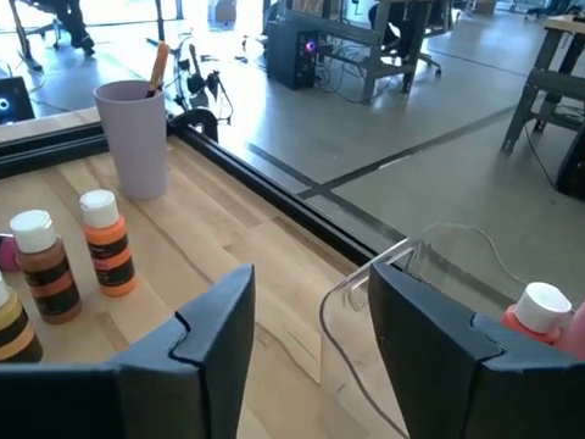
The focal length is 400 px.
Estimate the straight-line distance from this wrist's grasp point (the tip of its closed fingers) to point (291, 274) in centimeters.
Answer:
30.1

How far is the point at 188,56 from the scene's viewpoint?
8.083 feet

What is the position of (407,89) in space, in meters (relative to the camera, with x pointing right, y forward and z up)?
(1.059, 3.651, 1.196)

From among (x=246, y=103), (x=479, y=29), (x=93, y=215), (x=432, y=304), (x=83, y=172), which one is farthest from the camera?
(x=479, y=29)

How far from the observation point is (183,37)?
14.178 feet

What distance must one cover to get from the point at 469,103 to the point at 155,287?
12.190ft

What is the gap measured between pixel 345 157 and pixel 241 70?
1920 millimetres

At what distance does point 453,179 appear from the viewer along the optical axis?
237.0cm

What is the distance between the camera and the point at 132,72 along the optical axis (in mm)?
3497

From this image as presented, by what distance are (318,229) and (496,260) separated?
1591 millimetres

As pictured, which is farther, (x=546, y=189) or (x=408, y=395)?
(x=546, y=189)

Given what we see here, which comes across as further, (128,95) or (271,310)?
(128,95)

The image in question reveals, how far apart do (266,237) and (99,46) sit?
181.19 inches

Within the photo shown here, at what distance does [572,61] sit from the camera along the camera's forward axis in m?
2.665

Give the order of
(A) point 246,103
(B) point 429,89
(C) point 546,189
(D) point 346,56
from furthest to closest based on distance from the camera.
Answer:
(B) point 429,89 → (D) point 346,56 → (A) point 246,103 → (C) point 546,189

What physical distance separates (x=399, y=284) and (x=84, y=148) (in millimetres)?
594

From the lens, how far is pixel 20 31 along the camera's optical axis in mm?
3556

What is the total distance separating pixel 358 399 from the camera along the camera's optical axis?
0.303 meters

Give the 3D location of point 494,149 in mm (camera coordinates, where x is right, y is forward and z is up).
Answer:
(1397, 2759, 487)

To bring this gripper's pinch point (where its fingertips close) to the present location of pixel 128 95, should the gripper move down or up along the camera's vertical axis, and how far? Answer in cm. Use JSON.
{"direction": "up", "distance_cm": 16.8}

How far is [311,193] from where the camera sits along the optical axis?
2.140 metres

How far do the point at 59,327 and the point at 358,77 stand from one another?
3.644 metres

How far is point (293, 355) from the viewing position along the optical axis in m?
0.330

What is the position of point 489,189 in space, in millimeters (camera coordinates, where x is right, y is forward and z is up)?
(1136, 2302, 173)

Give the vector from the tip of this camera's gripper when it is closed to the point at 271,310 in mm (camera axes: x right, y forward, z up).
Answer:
(-28, 257, -66)

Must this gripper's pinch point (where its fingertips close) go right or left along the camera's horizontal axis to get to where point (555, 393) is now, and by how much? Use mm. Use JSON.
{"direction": "right", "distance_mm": 24}

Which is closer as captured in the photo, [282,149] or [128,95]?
[128,95]
